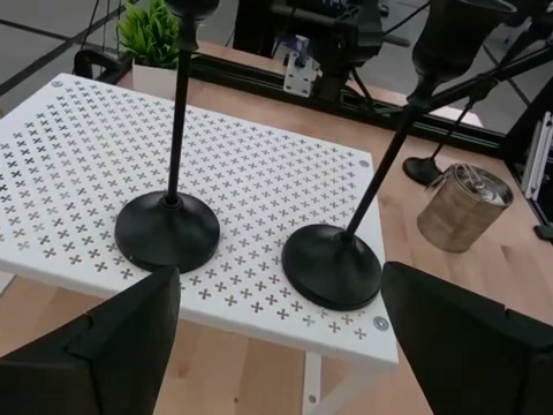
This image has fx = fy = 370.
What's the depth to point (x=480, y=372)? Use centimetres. 7.2 cm
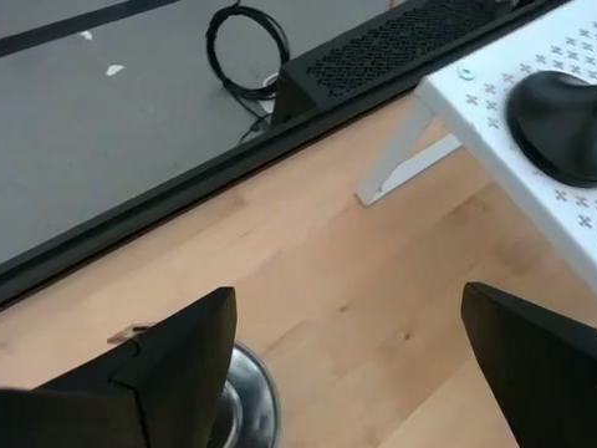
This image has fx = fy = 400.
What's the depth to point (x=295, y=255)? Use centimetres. 30.3 cm
